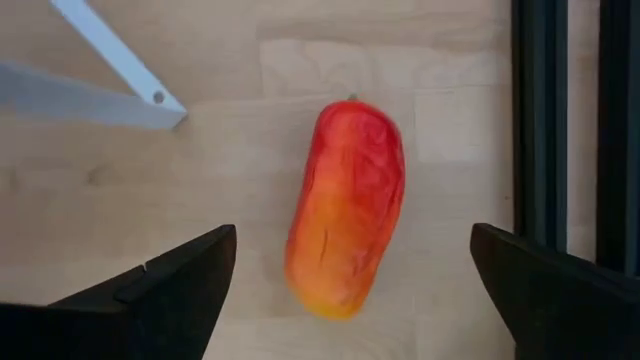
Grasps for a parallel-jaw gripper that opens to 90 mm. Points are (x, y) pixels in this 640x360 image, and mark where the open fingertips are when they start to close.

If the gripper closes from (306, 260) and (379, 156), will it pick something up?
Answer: No

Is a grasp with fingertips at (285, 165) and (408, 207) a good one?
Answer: Yes

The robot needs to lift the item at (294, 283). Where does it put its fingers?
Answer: [[280, 194], [403, 223]]

